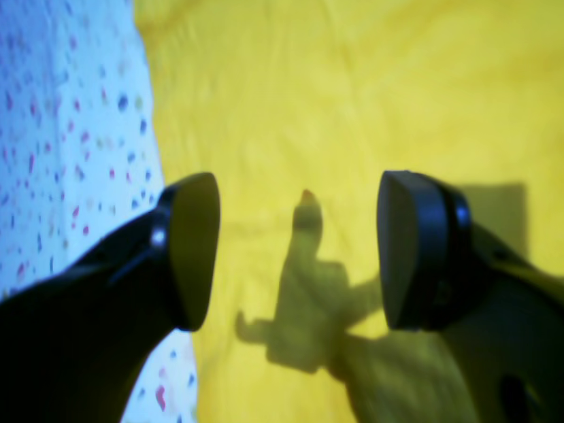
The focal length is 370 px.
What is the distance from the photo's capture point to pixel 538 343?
0.059m

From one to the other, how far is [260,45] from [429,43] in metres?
0.101

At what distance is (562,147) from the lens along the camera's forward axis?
4.70 inches

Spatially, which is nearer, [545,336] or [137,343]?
[545,336]

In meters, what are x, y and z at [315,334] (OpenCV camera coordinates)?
(0.016, 0.059, 0.172)

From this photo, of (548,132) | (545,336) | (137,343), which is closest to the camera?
(545,336)

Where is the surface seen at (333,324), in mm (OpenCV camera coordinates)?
(24, 52, 167)

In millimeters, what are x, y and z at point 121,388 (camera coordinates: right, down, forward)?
(-32, 36, 76)

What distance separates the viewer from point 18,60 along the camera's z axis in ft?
1.468

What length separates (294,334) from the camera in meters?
0.179

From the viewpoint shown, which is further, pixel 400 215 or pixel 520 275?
pixel 400 215

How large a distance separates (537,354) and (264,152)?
0.550 ft

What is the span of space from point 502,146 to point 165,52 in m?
0.237

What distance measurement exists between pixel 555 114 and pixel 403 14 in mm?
79

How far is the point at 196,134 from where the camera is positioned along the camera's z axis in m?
0.246

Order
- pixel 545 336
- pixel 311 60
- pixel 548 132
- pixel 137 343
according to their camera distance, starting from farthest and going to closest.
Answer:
pixel 311 60, pixel 548 132, pixel 137 343, pixel 545 336

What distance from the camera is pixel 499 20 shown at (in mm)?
137

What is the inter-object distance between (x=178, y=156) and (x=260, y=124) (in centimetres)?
7.3

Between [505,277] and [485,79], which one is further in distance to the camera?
[485,79]

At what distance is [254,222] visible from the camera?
207mm

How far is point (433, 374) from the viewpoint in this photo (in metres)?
0.137

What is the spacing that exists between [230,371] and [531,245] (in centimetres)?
16.0

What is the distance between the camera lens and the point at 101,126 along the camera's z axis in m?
0.322
